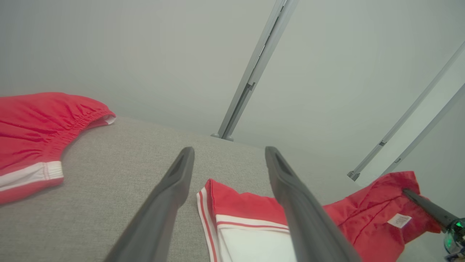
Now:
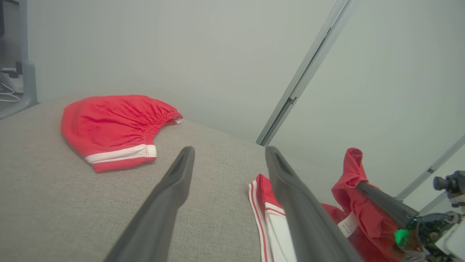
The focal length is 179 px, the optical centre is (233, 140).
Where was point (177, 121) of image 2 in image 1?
[108, 121]
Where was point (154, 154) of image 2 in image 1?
[59, 174]
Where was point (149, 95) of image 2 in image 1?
[82, 90]
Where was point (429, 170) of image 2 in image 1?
[381, 143]
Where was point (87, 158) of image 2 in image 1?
out of view
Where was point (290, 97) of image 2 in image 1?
[248, 83]
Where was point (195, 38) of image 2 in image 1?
[130, 18]
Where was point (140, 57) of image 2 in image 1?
[62, 43]
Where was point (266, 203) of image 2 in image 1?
[218, 215]
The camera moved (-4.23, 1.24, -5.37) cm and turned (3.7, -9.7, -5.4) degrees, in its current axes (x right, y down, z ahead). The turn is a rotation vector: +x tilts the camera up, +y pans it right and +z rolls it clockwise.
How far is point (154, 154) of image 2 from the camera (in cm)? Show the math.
Same point in image 1: (59, 174)
Lens distortion: too large to triangulate
Depth ≈ 27.1 cm
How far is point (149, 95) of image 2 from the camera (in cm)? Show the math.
Same point in image 1: (82, 90)
Lens distortion: too large to triangulate
Depth ≈ 70.6 cm
